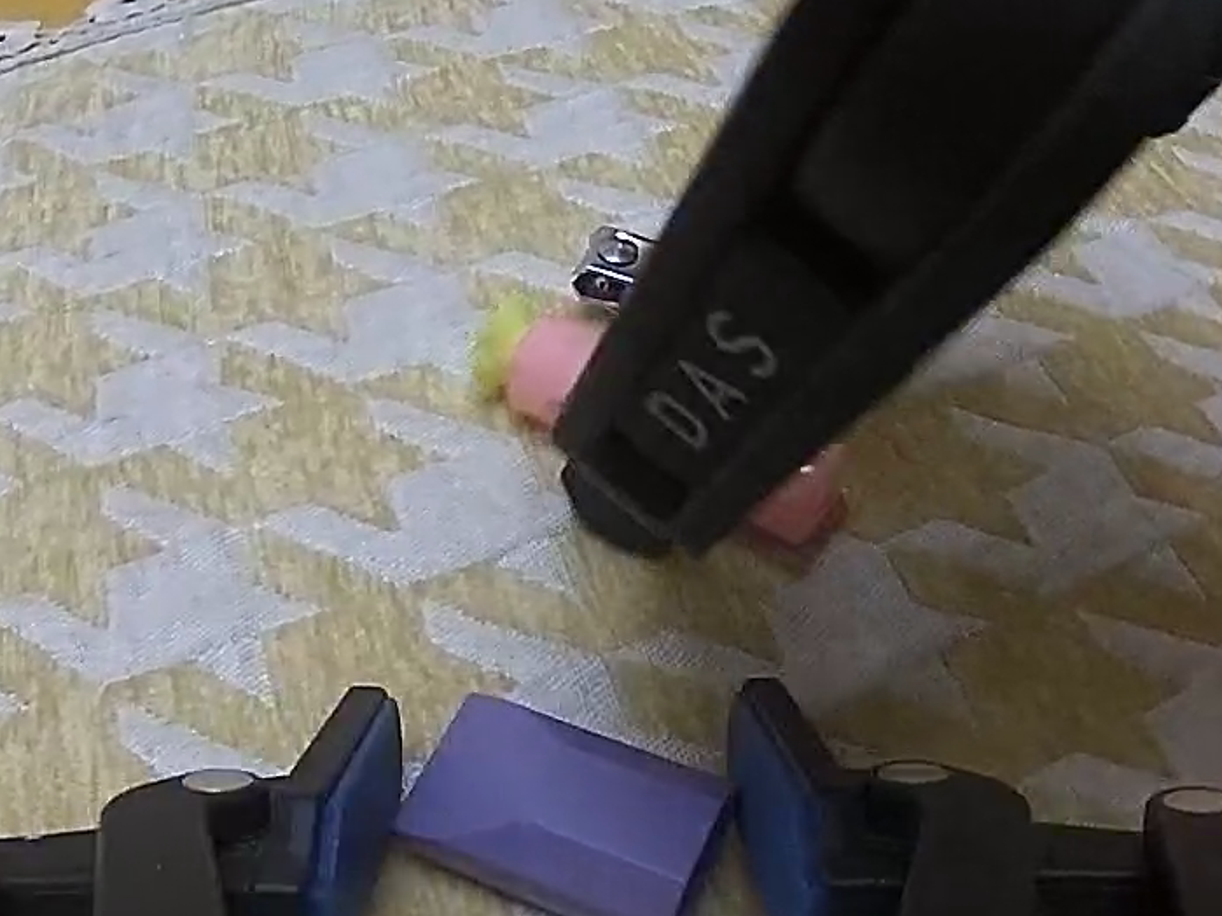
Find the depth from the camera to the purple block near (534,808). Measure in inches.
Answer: 5.7 inches
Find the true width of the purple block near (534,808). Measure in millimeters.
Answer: 22 millimeters
